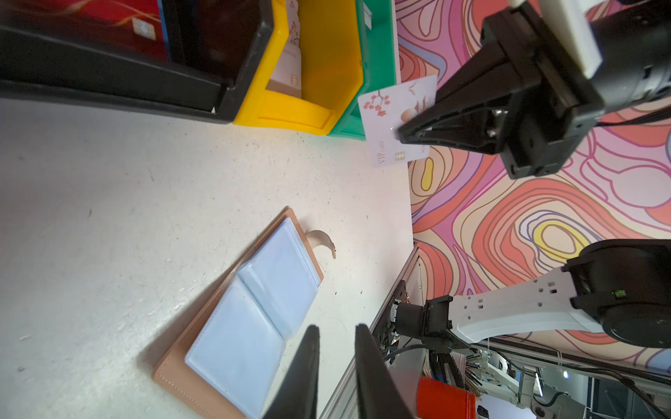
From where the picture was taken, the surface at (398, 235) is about 58.8 cm away.
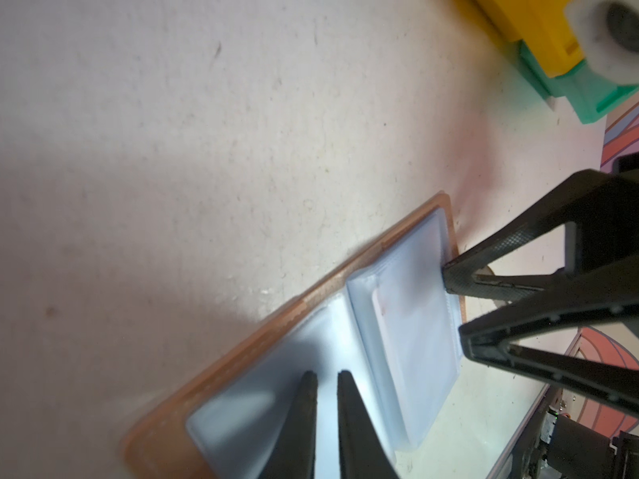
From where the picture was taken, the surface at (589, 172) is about 12.7 cm away.
